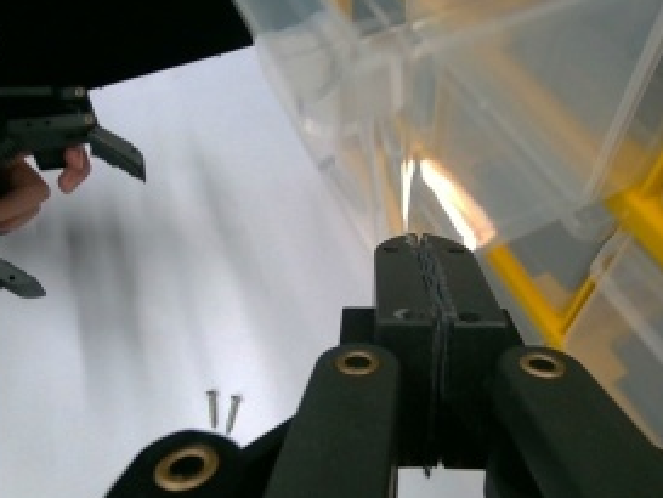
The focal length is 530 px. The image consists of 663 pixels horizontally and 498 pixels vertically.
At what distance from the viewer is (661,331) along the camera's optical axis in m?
0.166

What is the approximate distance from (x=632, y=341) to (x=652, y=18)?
134 mm

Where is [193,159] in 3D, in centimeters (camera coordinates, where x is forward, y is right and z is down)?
(49.5, -12.7, -8.3)

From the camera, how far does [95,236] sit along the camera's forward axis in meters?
0.454

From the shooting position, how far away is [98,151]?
0.352 m

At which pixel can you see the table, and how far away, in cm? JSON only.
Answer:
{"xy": [222, 411], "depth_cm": 36.1}

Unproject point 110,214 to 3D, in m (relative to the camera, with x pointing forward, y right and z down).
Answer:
(0.466, -0.189, -0.029)

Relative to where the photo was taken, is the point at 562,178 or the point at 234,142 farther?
the point at 234,142

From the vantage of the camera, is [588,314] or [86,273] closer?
[588,314]

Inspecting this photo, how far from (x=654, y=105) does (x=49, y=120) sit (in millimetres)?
335

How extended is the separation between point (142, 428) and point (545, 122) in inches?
13.17

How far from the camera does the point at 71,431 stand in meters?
0.364

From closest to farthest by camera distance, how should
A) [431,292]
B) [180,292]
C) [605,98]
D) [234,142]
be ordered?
[431,292] → [605,98] → [180,292] → [234,142]

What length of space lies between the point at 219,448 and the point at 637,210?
0.153 metres

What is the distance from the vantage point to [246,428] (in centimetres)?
35.2

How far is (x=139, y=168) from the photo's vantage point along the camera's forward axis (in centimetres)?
34.9

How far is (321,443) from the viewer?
58mm

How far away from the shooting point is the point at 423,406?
0.081 m
